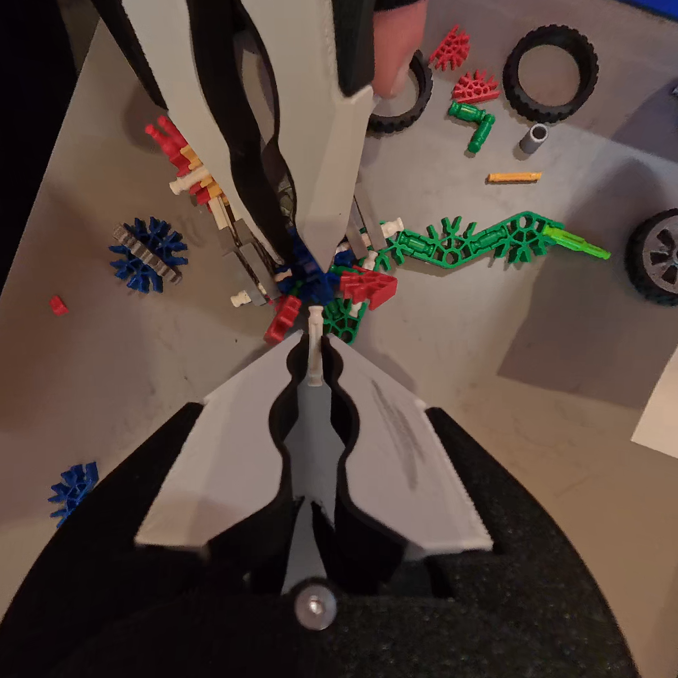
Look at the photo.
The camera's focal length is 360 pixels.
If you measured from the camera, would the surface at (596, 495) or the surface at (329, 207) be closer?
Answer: The surface at (329, 207)
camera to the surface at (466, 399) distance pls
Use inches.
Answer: 7.4 inches
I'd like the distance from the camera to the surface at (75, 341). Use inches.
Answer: 7.3 inches
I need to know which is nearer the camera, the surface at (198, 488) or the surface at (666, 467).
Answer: The surface at (198, 488)
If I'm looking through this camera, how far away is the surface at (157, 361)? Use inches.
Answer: 7.3 inches
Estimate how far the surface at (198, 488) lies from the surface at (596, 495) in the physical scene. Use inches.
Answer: 7.9 inches
